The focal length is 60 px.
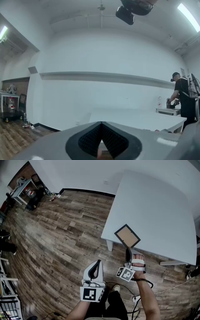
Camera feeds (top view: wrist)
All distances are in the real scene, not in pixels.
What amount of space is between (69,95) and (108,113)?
0.929 meters

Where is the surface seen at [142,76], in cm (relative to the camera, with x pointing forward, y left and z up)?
(118.9, -90.4, 8.7)

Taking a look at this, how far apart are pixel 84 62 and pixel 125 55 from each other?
35.51 inches

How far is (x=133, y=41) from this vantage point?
146.6 centimetres

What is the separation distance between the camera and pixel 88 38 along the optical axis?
1.503 metres

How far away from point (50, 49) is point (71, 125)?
210.5cm

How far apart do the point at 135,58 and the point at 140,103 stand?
1006 mm

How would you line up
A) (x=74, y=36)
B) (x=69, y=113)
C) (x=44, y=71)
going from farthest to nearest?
(x=74, y=36), (x=44, y=71), (x=69, y=113)

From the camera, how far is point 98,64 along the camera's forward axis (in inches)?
49.86

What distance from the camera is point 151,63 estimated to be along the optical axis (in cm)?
127.2

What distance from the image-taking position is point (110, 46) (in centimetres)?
139.7

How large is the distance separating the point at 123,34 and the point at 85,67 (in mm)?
1453

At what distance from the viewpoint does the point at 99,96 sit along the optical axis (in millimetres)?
1220

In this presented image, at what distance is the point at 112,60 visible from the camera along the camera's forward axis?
1.291 meters

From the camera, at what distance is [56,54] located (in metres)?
1.405

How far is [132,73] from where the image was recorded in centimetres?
119.9

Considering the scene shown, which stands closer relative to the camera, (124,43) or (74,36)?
(124,43)

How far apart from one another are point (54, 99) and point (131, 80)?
181.9 cm

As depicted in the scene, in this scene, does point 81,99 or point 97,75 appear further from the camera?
point 97,75

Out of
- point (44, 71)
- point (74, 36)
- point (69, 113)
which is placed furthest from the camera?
point (74, 36)

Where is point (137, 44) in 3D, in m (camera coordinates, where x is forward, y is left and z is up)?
(1.435, -0.977, 0.973)

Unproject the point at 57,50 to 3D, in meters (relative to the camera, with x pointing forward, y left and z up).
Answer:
(1.441, 1.118, 0.818)
